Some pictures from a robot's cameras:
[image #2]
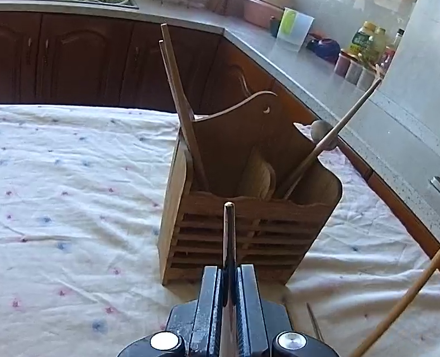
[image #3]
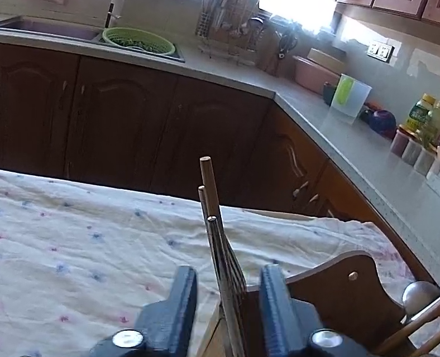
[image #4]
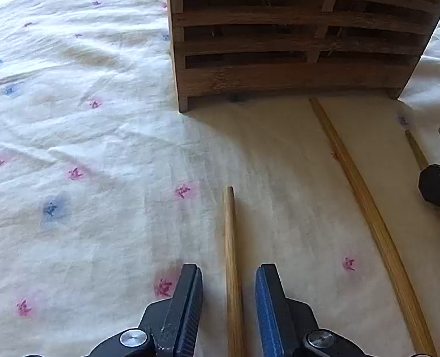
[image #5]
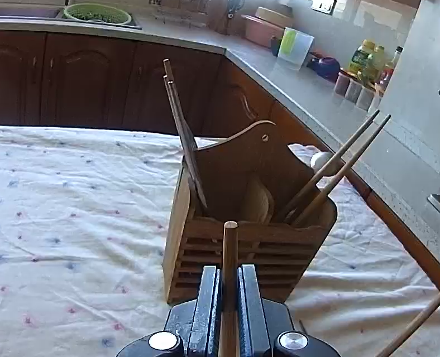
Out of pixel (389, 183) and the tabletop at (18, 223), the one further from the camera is pixel (389, 183).
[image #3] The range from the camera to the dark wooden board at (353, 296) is 19.7 cm.
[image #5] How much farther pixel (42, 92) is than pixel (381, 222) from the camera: 59.7 cm.
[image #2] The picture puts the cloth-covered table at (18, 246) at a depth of 30.4 cm.
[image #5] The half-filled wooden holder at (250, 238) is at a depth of 31.0 cm.
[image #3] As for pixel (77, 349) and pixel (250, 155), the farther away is pixel (250, 155).
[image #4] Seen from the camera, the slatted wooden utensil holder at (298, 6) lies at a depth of 13.8 cm.
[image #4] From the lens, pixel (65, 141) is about 16.1 cm away.
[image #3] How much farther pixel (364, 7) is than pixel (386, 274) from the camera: 73.1 cm.
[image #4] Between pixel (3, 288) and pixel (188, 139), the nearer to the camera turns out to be pixel (3, 288).
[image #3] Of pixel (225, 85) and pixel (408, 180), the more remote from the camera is pixel (225, 85).
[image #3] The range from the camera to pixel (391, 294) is 46.6 cm.
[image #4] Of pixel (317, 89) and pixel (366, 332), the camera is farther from pixel (317, 89).
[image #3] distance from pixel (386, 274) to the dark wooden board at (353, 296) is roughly 37.8 cm
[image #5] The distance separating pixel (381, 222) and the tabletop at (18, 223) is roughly 60.4 cm.
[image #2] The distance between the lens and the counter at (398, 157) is 67.6 cm.
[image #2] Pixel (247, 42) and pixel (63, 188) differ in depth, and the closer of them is pixel (63, 188).
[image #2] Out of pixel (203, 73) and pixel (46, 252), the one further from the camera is pixel (203, 73).
